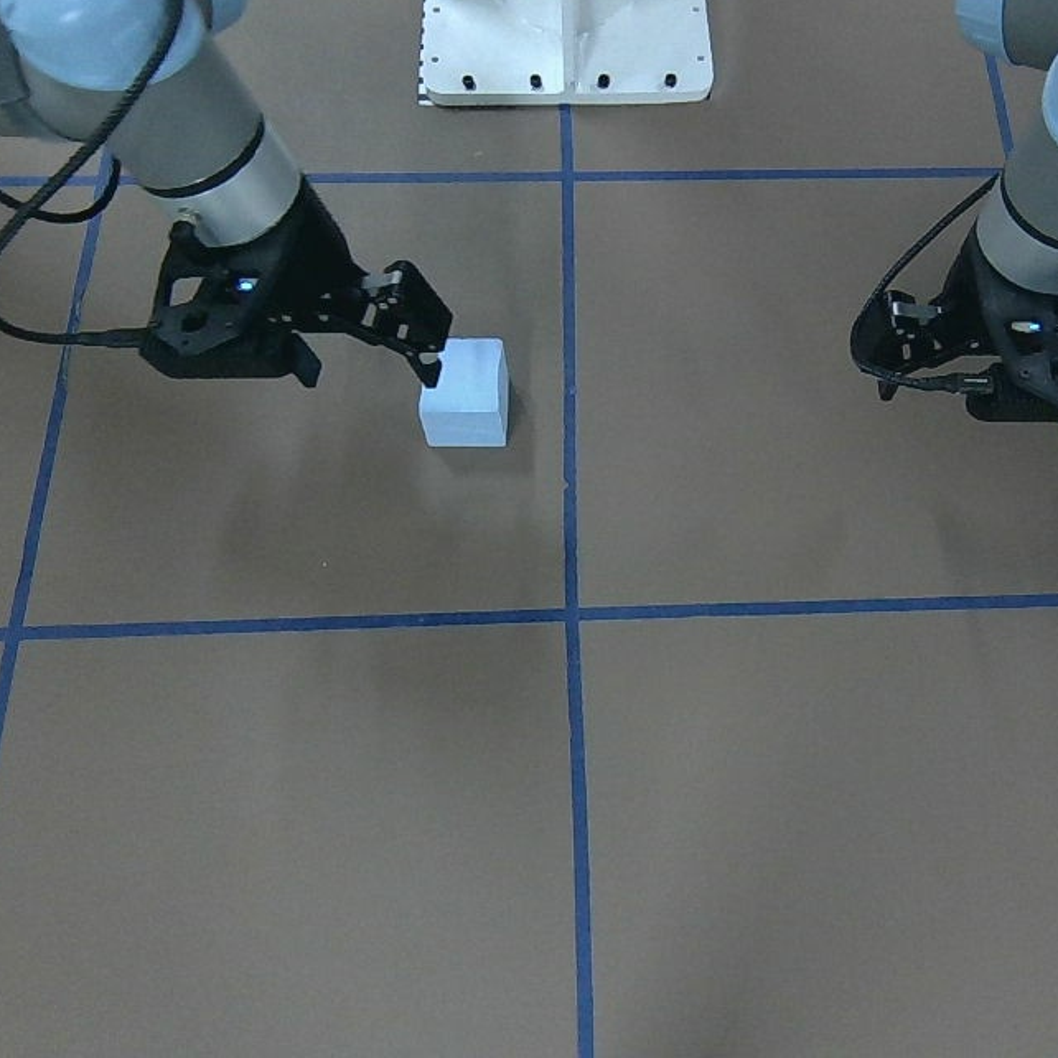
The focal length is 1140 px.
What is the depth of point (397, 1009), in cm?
72.3
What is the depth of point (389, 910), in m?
0.749
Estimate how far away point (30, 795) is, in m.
0.767
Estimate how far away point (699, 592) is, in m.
0.847
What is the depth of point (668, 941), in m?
0.747
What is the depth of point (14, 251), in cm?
92.9
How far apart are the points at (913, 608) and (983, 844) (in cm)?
17.1
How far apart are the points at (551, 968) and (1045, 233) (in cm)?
53.9
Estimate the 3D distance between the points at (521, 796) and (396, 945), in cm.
12.2
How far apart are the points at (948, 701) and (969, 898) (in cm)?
13.4
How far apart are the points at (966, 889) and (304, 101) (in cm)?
84.5
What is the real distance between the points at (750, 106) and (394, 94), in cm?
32.2
